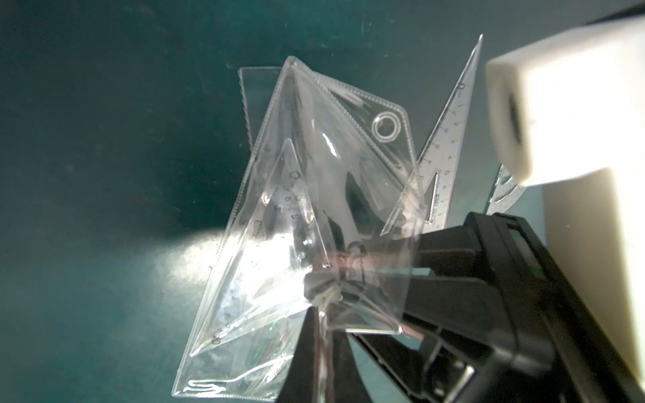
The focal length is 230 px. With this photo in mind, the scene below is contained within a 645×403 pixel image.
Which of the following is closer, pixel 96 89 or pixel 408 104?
pixel 96 89

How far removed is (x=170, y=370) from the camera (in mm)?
115

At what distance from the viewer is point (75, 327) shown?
0.296ft

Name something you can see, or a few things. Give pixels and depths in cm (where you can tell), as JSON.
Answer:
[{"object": "set square", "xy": [289, 194], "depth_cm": 10.2}, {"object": "triangular ruler", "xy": [449, 132], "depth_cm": 13.6}, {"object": "snap ring", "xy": [386, 125]}, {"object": "protractor", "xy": [503, 194], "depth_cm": 18.5}]

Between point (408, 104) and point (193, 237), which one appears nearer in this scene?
point (193, 237)

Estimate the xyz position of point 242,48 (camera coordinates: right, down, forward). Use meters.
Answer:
(-0.028, -0.049, 0.081)

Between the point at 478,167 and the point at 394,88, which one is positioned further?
the point at 478,167

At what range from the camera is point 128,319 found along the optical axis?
0.321 feet

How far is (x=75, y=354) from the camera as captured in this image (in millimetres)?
94

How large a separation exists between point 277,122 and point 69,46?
0.206ft

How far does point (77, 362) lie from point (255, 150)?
11.3cm

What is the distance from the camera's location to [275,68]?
0.286ft

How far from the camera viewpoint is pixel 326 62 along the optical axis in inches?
3.69

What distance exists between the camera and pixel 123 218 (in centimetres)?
8.4

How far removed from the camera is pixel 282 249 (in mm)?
109

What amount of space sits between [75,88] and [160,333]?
0.099 m

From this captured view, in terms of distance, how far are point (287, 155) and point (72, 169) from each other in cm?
7.1

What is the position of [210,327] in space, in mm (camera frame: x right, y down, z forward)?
(-55, 62, 114)
